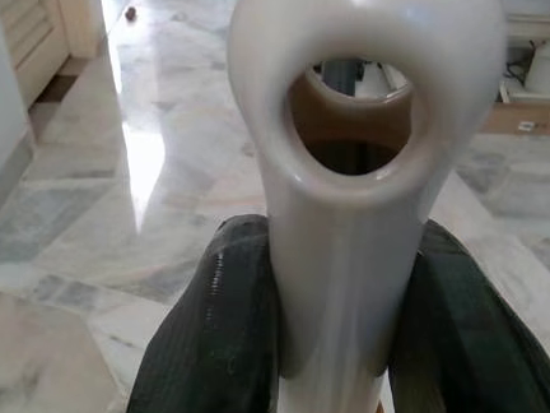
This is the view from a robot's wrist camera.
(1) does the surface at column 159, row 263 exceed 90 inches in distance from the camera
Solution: no
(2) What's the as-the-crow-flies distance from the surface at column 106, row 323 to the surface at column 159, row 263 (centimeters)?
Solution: The Euclidean distance from the surface at column 106, row 323 to the surface at column 159, row 263 measures 19 centimeters.
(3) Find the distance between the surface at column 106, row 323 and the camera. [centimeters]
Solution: The estimated depth of the surface at column 106, row 323 from the camera is 104 centimeters.
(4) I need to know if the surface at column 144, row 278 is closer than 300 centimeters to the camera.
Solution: yes
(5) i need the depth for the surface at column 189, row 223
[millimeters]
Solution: The camera is separated from the surface at column 189, row 223 by 1291 millimeters.
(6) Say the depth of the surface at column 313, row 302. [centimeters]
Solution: The surface at column 313, row 302 sits 7 centimeters from the camera.
